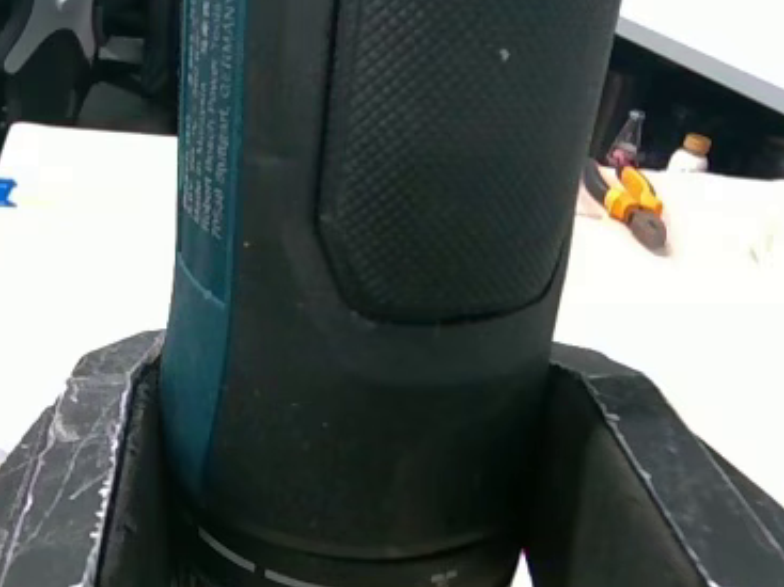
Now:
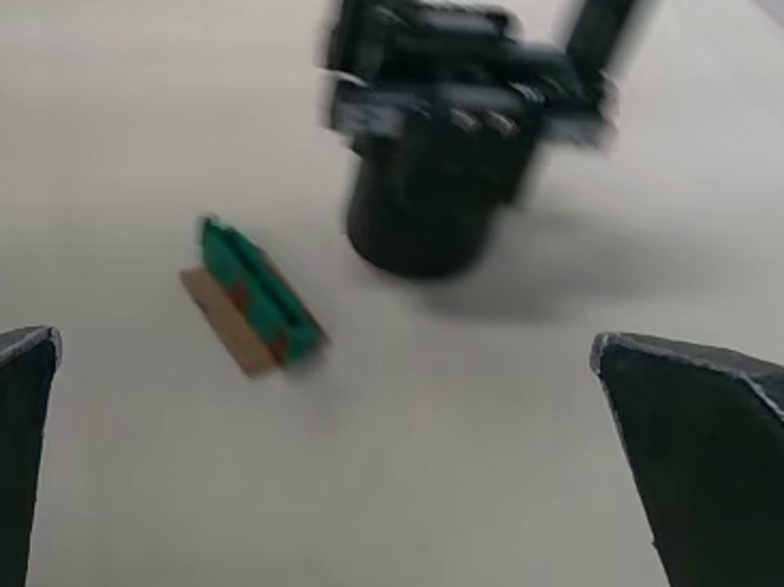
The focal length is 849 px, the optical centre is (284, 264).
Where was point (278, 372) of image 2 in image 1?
out of view
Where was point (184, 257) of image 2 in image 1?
out of view
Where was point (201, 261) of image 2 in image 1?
out of view
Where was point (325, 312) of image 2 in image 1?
out of view
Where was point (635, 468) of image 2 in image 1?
on the gripper
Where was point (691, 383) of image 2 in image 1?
on the gripper
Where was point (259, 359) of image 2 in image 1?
out of view
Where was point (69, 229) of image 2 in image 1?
out of view
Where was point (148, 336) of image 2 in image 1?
out of view
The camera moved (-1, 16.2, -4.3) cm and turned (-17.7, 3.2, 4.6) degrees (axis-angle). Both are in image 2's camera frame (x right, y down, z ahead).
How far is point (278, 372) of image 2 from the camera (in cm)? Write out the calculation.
Match in image 1: out of view, so can't triangulate
Depth by eye ≈ 21.2 cm
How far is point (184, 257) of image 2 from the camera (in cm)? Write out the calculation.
Match in image 1: out of view, so can't triangulate
Depth by eye ≈ 23.9 cm
